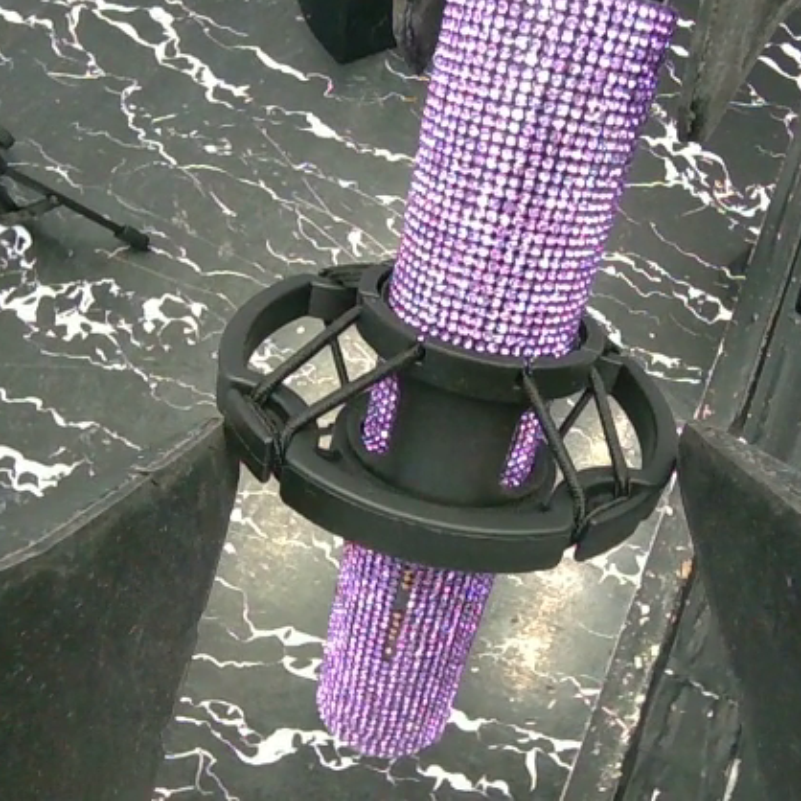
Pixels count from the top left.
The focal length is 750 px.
Query: Could you check whether the purple glitter microphone at (547, 62) is right or left of the gripper in this image?
a: left
b: right
Result: b
Query: Is the sparkly purple microphone at (449, 483) inside the sphere of radius 0.021 m centered on the gripper fingertips?
a: Yes
b: No
Result: a
Query: Ignoring left and right, is the sparkly purple microphone at (449, 483) up or down from the purple glitter microphone at (547, 62) in the picture?
a: up
b: down
Result: b
